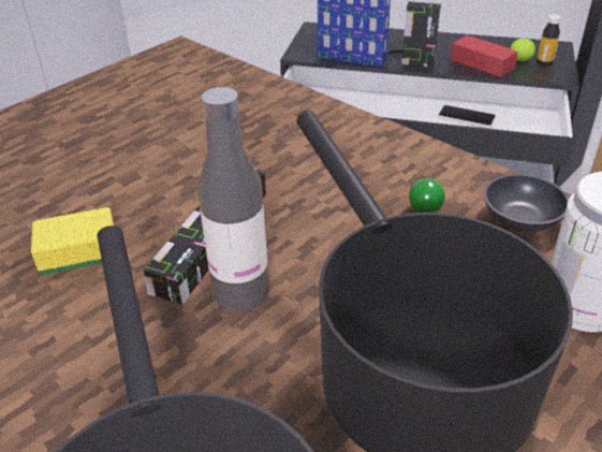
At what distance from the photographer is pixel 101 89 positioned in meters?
1.061

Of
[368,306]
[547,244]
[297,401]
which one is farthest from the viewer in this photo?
[547,244]

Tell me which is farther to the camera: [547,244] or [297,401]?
[547,244]

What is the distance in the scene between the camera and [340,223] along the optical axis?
78.4 centimetres

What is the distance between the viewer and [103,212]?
2.472 ft

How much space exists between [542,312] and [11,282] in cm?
54.5

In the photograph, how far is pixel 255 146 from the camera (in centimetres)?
91.9

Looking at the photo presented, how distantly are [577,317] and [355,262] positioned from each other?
0.221 metres

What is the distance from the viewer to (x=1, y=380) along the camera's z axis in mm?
617

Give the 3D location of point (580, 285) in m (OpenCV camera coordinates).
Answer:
(0.257, 0.054, 0.613)

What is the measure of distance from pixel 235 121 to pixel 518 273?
0.937 ft

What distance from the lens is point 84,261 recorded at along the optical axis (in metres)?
0.730

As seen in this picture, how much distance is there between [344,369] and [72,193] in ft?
1.609

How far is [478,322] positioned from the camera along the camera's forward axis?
0.655 meters

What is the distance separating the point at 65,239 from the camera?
717mm

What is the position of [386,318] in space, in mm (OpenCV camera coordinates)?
(86, 92, 662)

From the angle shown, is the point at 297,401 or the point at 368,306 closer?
the point at 297,401
